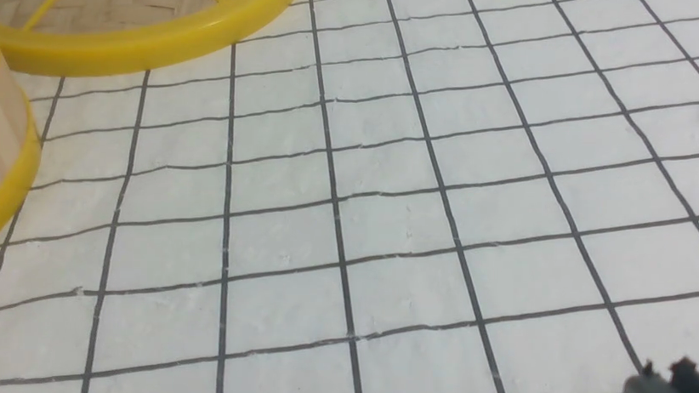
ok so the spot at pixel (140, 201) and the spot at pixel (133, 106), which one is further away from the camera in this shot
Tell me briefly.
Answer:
Looks like the spot at pixel (133, 106).
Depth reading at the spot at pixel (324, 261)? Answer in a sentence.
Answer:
That's 12.3 in.
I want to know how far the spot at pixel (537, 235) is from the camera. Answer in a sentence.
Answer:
That's 12.2 in.
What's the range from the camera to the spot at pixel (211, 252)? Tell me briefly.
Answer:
Approximately 12.7 in.
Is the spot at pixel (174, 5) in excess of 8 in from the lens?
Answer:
yes
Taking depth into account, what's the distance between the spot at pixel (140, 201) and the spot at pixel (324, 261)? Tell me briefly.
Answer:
Straight line: 3.8 in.
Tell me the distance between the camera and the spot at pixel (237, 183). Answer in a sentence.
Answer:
Its depth is about 14.1 in.
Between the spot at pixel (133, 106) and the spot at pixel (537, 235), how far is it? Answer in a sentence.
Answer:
My estimate is 9.0 in.
